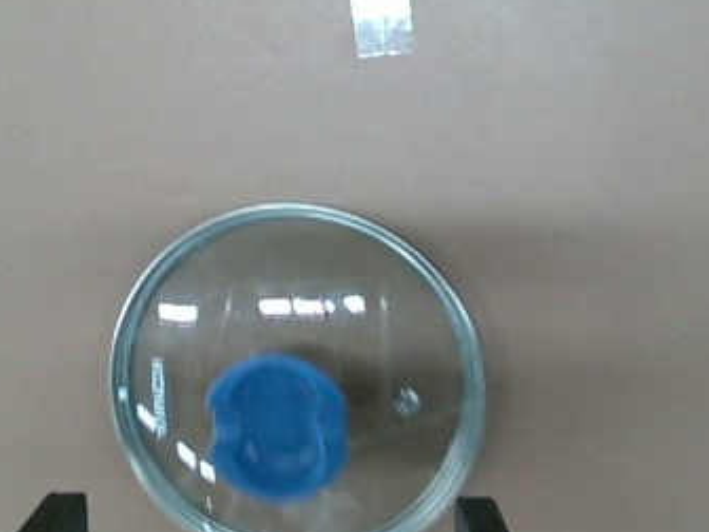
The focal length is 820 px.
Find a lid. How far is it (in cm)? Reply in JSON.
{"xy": [300, 378], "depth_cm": 32.2}
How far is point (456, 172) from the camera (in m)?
0.35
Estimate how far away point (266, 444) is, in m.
0.33
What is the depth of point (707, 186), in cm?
34.4
